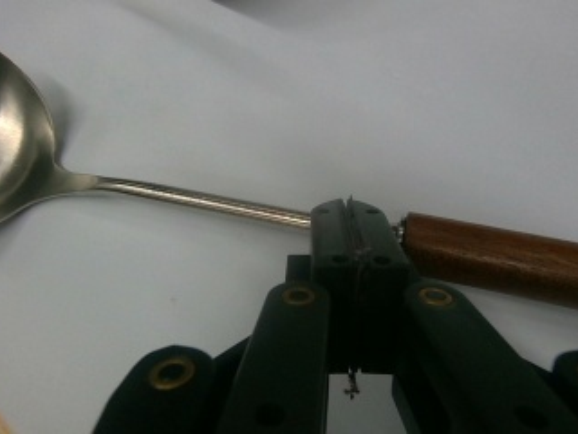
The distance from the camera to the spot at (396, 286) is 0.078 m.
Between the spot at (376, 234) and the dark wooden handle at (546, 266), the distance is 0.057 m.
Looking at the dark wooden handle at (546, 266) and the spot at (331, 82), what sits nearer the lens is the dark wooden handle at (546, 266).
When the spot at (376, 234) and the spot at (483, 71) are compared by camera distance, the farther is the spot at (483, 71).
